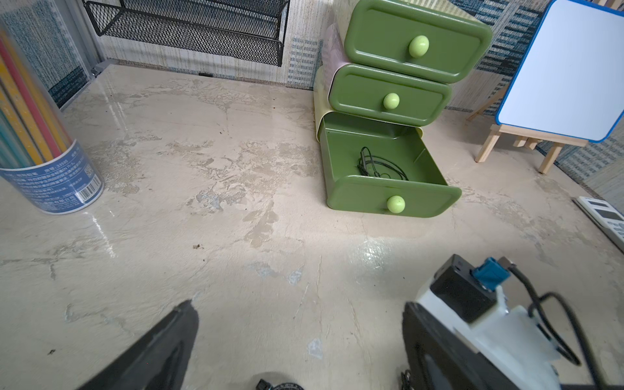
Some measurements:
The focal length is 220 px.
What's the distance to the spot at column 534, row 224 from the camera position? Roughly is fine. 41cm
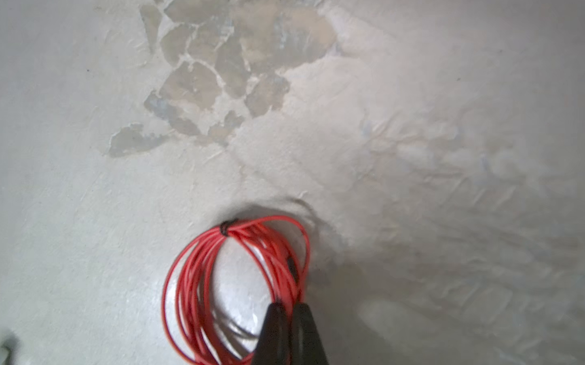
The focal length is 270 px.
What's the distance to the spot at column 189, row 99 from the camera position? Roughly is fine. 12cm
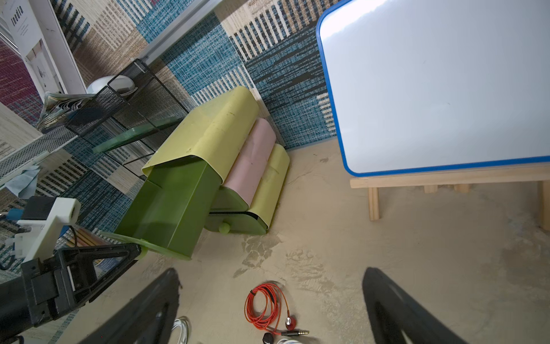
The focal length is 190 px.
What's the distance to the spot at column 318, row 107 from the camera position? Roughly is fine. 52cm
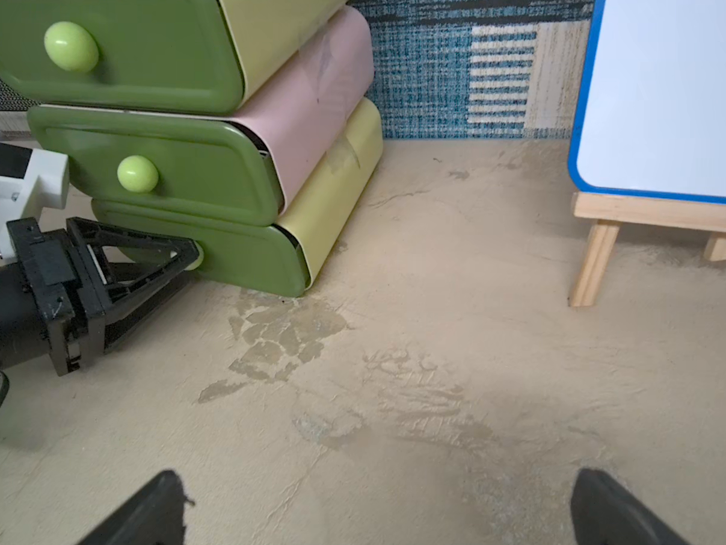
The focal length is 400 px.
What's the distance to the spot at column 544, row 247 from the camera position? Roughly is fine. 35cm
